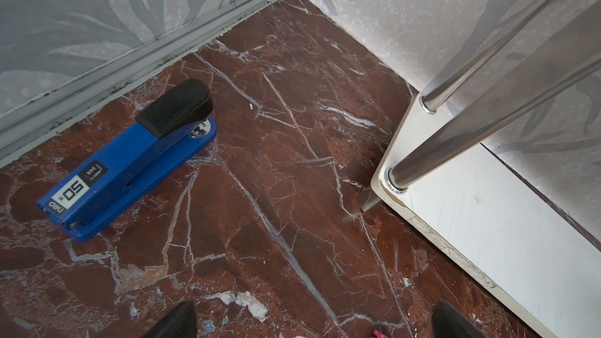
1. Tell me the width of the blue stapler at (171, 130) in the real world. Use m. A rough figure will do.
0.05
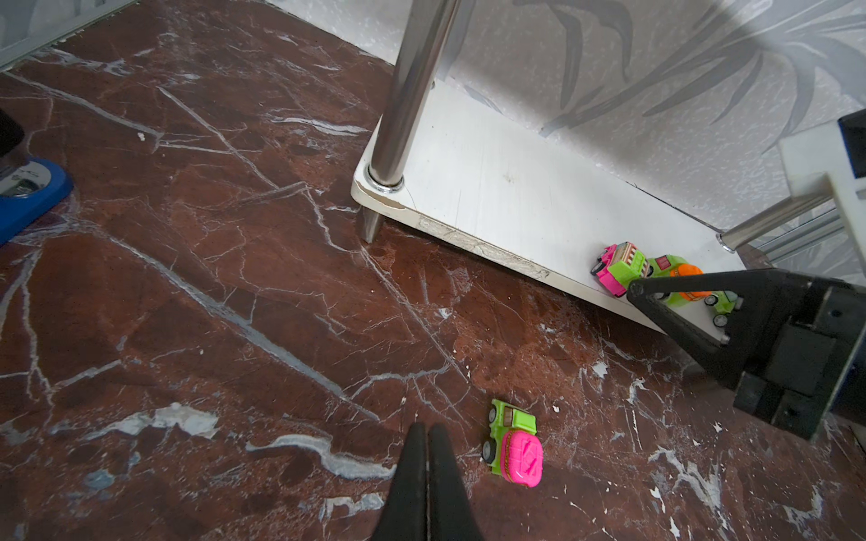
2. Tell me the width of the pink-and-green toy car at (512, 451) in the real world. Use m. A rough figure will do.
0.04
